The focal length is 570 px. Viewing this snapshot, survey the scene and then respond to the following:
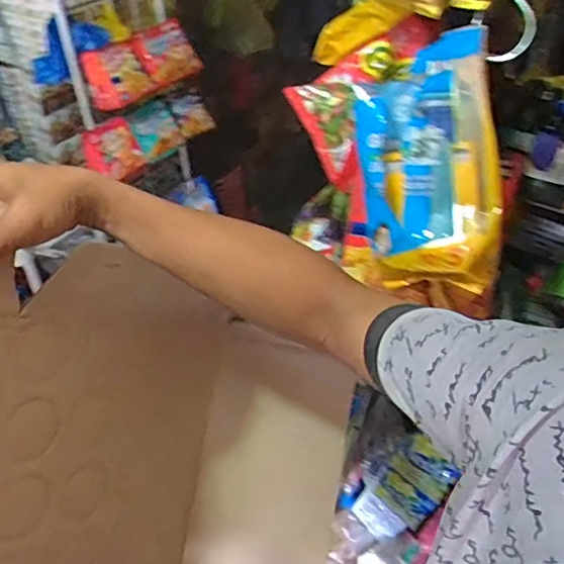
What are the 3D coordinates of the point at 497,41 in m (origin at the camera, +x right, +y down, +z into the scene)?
(0.183, -0.203, 0.485)

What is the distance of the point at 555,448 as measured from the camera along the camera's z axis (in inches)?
10.54

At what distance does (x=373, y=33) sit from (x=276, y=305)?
0.304 meters

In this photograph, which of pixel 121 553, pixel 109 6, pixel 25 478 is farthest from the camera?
pixel 109 6

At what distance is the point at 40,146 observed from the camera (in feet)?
5.006

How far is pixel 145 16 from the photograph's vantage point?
4.457 ft

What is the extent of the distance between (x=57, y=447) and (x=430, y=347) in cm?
34.7

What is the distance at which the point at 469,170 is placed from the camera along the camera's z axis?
0.521m

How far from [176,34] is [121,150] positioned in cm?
29.9

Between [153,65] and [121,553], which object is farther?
[153,65]

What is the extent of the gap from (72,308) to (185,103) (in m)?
1.122

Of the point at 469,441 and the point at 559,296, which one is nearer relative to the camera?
the point at 469,441

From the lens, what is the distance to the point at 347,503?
1.064 metres

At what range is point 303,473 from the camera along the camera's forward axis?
681 mm

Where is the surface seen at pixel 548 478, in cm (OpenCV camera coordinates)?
(12.4, 9.1, 26.6)

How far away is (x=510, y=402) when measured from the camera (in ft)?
0.983

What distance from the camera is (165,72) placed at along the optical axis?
4.531 ft

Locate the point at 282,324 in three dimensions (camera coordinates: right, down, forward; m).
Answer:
(0.000, 0.036, 0.473)

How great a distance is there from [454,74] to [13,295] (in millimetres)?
417

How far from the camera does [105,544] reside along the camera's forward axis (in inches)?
22.86

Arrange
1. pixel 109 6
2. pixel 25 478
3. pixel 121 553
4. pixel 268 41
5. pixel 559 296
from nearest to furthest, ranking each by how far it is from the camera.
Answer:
1. pixel 25 478
2. pixel 121 553
3. pixel 559 296
4. pixel 109 6
5. pixel 268 41

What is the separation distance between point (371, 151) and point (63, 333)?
1.065 ft

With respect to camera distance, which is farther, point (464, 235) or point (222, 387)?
point (222, 387)
